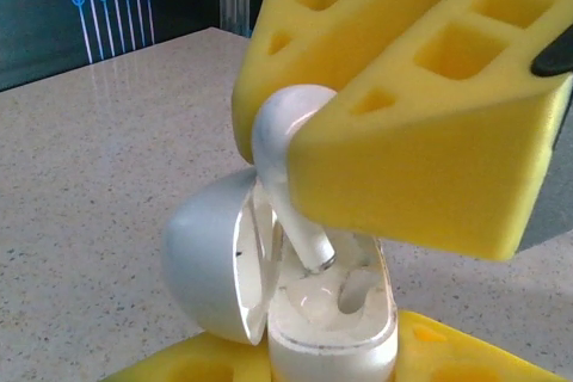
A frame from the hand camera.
the lid distance from viewpoint:
6 cm.
depth to the white earbud:
7 cm.
